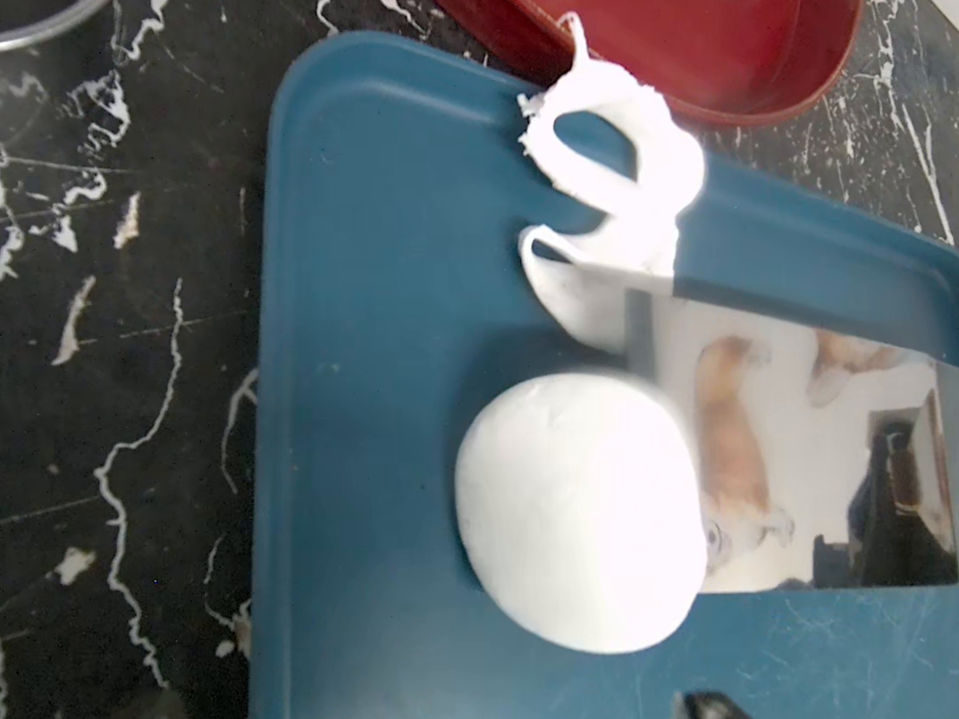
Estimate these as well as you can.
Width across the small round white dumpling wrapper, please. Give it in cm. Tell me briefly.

I'd say 6.1 cm.

